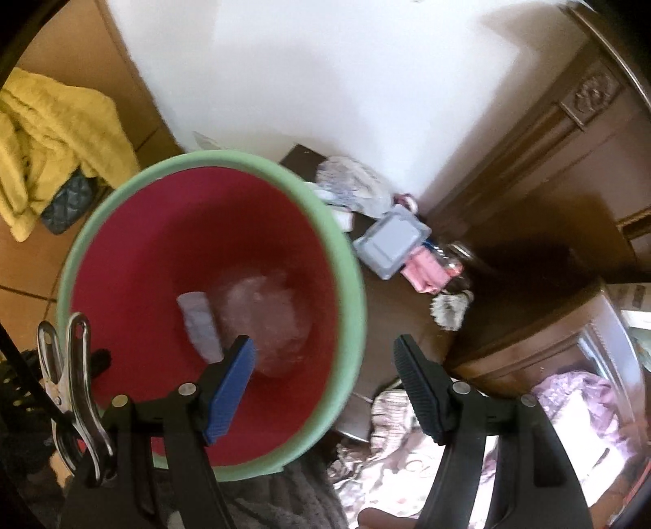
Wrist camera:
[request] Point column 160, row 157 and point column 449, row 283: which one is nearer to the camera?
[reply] point column 449, row 283
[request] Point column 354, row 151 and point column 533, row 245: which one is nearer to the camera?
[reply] point column 533, row 245
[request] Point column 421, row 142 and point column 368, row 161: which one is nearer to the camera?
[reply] point column 421, row 142
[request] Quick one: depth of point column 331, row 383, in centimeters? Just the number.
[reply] 13.5
